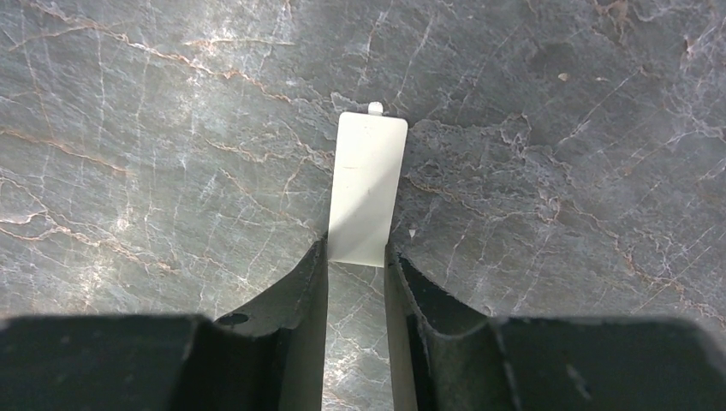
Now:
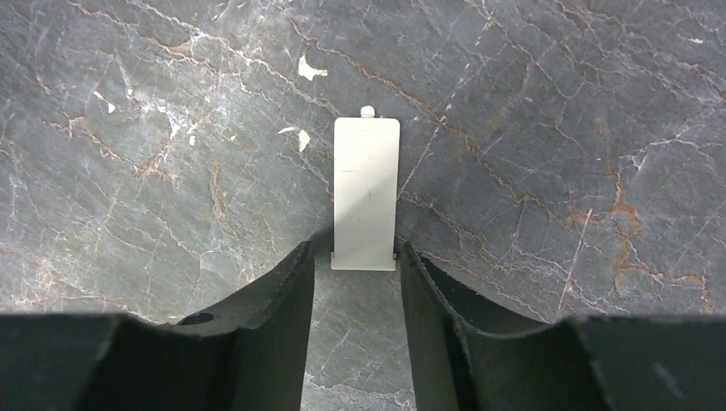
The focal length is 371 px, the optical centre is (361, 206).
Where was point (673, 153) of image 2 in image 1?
out of view
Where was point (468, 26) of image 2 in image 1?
out of view
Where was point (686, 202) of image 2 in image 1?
out of view
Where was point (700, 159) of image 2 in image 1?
out of view
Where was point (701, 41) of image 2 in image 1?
out of view
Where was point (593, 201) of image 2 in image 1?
out of view
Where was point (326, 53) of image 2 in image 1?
out of view
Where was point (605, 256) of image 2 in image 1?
out of view
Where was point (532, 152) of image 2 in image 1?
out of view
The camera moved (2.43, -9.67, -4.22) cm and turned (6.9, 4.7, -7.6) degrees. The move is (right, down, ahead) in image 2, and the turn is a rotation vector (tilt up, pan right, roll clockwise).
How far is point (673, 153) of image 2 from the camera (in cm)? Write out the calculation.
In image 1: out of view, so can't triangulate
Estimated depth ≈ 13.9 cm
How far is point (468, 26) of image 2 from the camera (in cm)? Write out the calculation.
In image 1: out of view, so can't triangulate
Estimated depth ≈ 12.6 cm
